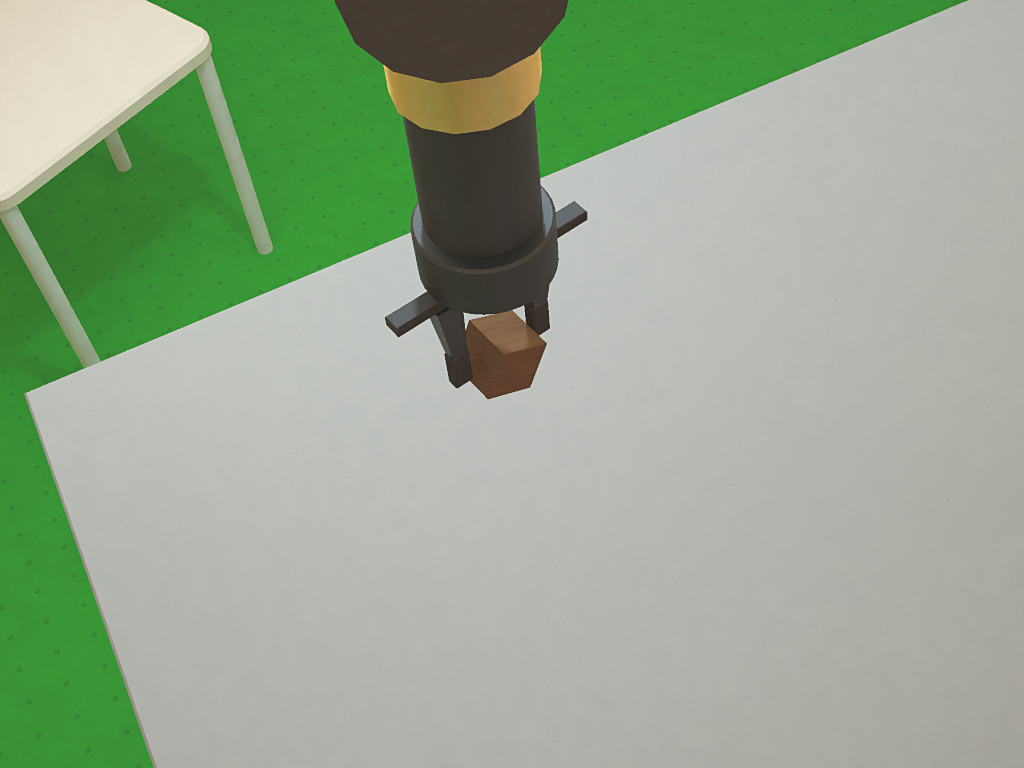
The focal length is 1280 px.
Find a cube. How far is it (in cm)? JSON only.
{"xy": [503, 353], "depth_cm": 58.3}
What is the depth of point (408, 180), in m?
2.37
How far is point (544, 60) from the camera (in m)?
2.54
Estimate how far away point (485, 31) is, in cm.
40.9
